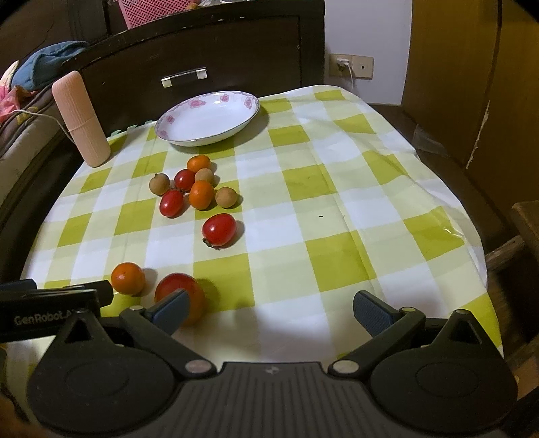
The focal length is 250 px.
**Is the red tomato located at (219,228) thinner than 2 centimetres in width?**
Nope.

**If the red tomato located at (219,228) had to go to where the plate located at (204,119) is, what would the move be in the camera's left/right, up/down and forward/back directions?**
7.5 centimetres to the left, then 21.1 centimetres up, then 18.4 centimetres forward.

